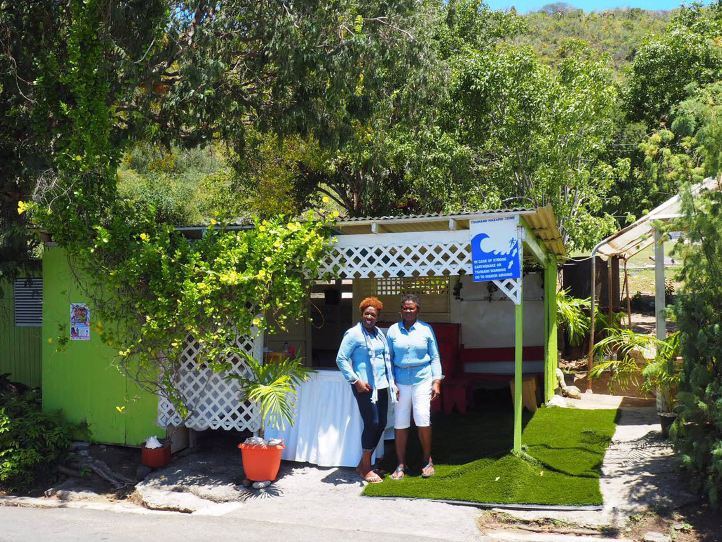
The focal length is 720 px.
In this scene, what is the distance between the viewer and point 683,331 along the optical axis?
650 cm

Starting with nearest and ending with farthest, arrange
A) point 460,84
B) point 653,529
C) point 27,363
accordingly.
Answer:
1. point 653,529
2. point 27,363
3. point 460,84

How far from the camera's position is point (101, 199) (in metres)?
8.35

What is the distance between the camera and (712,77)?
14.8 meters

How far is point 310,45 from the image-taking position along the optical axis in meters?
10.0

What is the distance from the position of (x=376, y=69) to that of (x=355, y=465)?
6419 millimetres

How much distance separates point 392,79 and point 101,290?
6.28 m

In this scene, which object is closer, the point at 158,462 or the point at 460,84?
the point at 158,462

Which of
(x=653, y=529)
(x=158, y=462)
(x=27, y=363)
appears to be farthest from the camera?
(x=27, y=363)

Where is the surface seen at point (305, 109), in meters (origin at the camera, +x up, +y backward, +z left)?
(2.47, -11.05, 0.86)

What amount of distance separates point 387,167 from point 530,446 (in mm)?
10154

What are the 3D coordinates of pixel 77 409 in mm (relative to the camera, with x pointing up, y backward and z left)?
(-1730, -8847, 3535)

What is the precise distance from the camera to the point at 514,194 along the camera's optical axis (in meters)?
14.8

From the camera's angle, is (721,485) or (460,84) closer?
(721,485)

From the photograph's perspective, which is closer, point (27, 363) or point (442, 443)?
point (442, 443)

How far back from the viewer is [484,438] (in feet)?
27.5

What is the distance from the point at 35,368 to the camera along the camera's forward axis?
1052 cm

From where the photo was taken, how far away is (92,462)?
8368 mm

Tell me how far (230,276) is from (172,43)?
423cm

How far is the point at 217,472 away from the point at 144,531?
1699 millimetres

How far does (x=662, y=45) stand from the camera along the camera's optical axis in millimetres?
15451

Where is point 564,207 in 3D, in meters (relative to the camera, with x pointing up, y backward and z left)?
(1.25, -14.32, -4.02)

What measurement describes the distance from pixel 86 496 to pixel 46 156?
4.30m
